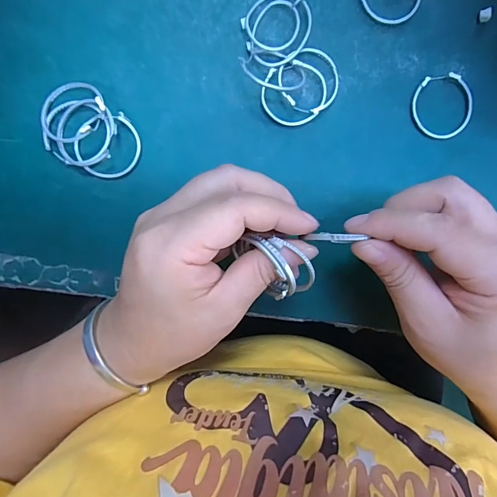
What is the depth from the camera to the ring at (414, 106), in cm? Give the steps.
Edge pixels: (448, 72), (448, 139)
Physical size across the view: about 4.4 cm
Size in the image = 139 - 72 = 67 px
Focal length: about 370 px
Depth = focal length * physical size / size in the image = 370 * 4.4 / 67 = 24.3 cm
